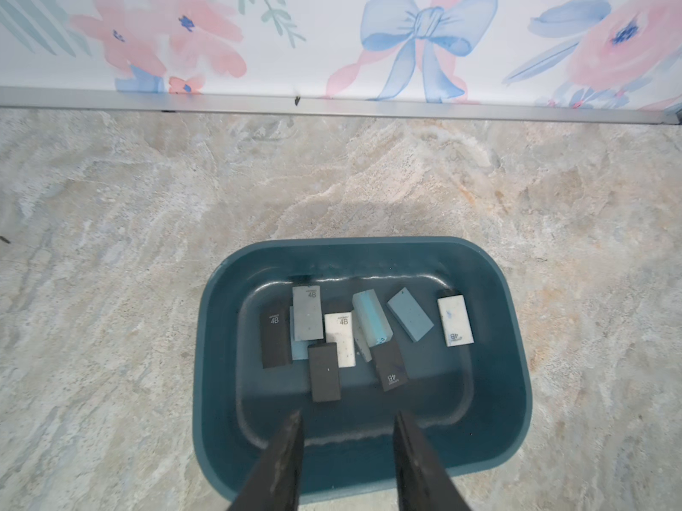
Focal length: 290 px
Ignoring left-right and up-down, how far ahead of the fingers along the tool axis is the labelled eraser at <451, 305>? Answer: Around 0.172 meters to go.
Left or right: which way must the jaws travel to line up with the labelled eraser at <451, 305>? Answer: For the labelled eraser at <451, 305>, it's right.
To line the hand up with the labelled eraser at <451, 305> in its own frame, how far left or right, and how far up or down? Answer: It's 0.100 meters right and 0.079 meters down in the gripper's frame.
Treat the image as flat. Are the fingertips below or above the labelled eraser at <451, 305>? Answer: In the image, the fingertips are below the labelled eraser at <451, 305>.
